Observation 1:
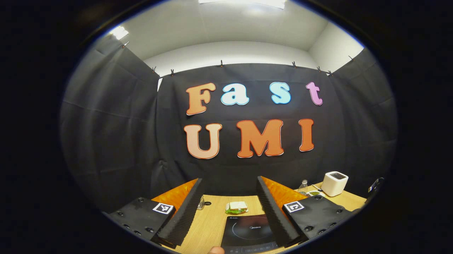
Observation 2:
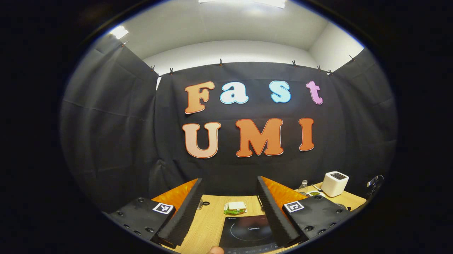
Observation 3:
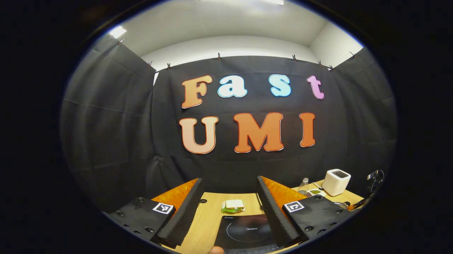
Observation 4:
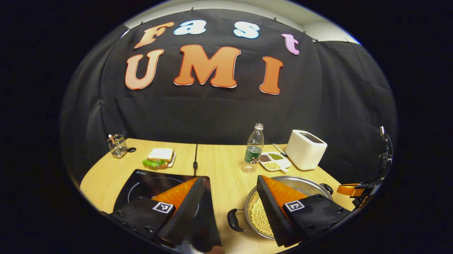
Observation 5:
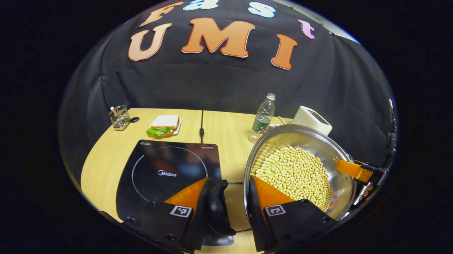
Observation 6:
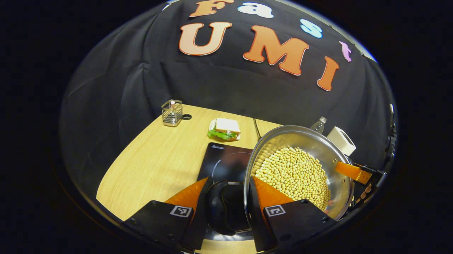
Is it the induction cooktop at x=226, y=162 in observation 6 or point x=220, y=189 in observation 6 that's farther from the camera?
Looks like the induction cooktop at x=226, y=162 in observation 6.
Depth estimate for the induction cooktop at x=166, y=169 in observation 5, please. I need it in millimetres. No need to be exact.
Its depth is about 241 millimetres.
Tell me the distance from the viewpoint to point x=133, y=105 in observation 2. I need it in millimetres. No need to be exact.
610 millimetres, roughly.
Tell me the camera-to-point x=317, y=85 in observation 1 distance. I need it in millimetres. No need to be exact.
Around 830 millimetres.
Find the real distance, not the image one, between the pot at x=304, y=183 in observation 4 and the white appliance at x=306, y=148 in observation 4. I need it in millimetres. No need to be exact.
Approximately 207 millimetres.
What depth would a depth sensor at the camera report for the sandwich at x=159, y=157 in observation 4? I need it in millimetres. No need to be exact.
I'd say 403 millimetres.
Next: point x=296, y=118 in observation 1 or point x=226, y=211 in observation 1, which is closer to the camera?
Pretty sure it's point x=226, y=211 in observation 1.
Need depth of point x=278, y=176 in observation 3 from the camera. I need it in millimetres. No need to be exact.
Approximately 783 millimetres.
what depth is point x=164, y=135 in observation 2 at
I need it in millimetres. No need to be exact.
918 millimetres from the camera.
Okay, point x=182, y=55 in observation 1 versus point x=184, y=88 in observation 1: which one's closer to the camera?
Point x=184, y=88 in observation 1 is closer.
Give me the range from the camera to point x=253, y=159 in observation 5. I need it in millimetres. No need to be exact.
It's roughly 131 millimetres from the lens.
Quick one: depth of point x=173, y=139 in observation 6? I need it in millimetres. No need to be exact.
Its depth is about 428 millimetres.
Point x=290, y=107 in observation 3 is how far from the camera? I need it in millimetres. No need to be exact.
Around 798 millimetres.
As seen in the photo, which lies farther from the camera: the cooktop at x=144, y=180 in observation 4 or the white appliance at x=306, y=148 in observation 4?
The white appliance, I'd say.
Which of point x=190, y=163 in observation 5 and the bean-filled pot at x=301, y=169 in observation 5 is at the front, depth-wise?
The closer one is the bean-filled pot at x=301, y=169 in observation 5.
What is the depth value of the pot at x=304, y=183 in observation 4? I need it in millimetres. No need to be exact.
Its depth is about 270 millimetres.
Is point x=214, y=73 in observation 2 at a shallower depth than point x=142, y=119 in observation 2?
nope
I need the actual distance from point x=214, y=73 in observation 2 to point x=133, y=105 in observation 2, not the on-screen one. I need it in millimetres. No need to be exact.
Best guess: 814 millimetres.
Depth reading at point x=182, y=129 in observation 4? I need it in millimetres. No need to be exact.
About 701 millimetres from the camera.
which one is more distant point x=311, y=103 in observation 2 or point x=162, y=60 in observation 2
It's point x=162, y=60 in observation 2.
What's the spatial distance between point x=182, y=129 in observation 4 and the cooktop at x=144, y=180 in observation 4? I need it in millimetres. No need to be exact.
~486 millimetres
